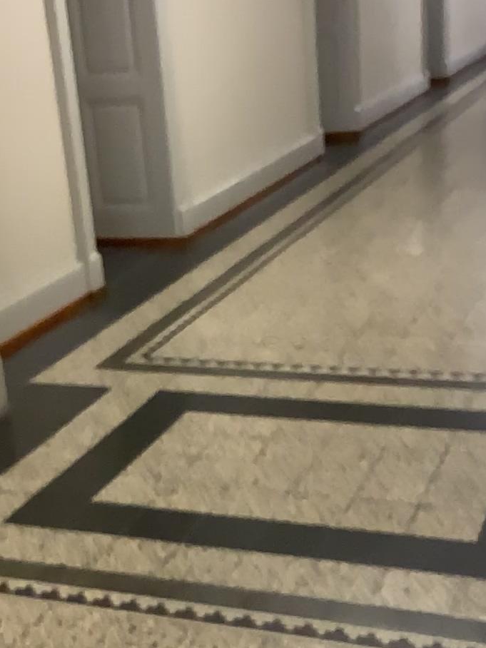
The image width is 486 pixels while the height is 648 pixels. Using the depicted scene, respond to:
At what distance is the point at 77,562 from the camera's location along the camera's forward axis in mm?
3212

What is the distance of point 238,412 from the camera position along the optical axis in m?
4.26

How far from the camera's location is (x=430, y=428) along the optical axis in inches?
158

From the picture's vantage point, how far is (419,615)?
2830mm

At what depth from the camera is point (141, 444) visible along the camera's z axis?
13.2 feet

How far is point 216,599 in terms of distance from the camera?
297 cm

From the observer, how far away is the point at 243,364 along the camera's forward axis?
15.6 feet

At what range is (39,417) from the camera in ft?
14.2

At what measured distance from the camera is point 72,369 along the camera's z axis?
15.8 ft
